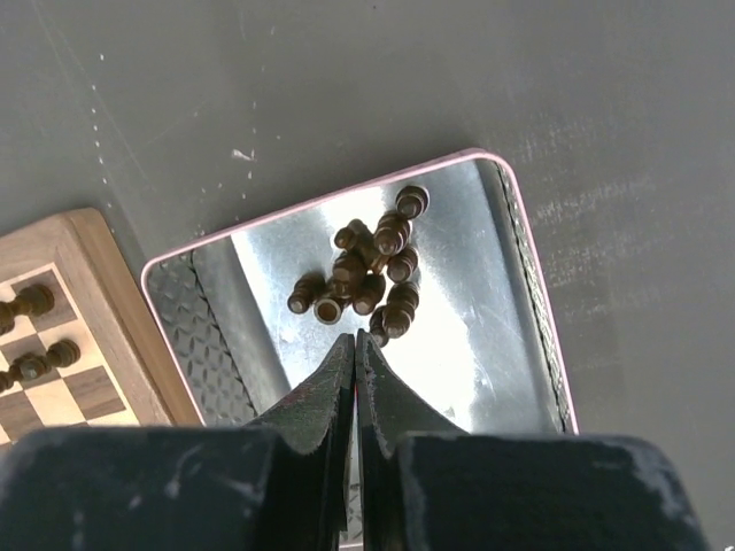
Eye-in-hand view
> Say how far the grey tray at (x=482, y=344) is from the spot at (x=69, y=108). Roughly is fine.
26 cm
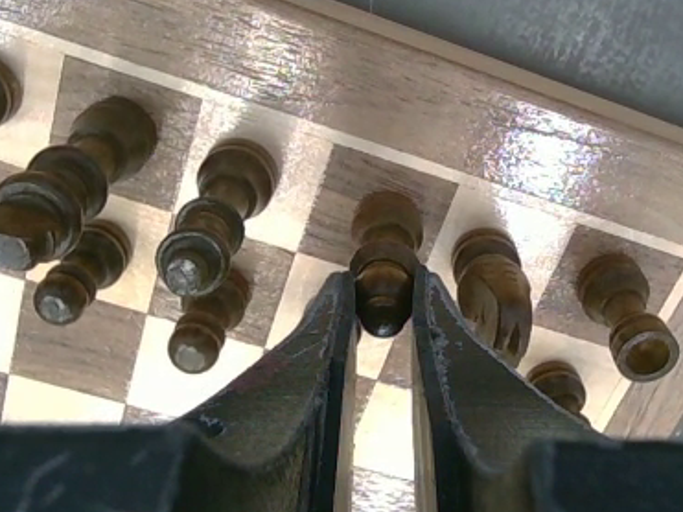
> Say how far the knight at (x=494, y=286) is from the spot at (x=335, y=319). Roughly is fine.
5 cm
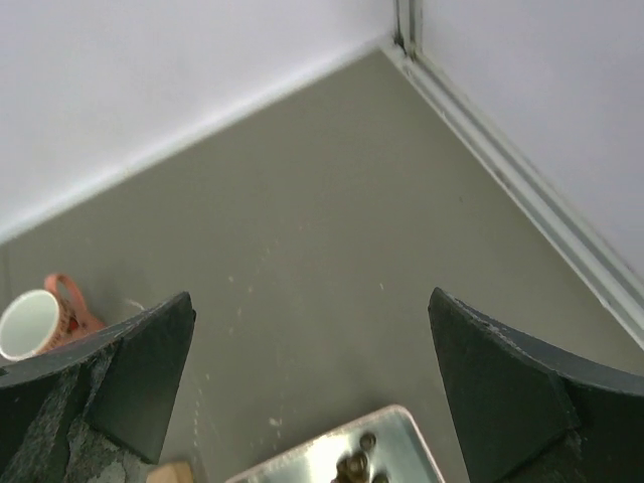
> Say how far the grey tray at (x=302, y=458) is from the orange cup at (x=31, y=322). Roughly is fine.
31 cm
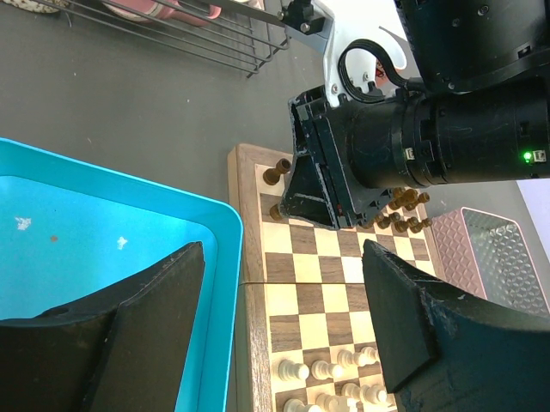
> Say how far the spot at (x=227, y=209) is from the board at (x=250, y=344). Roughly is fine.
11 cm
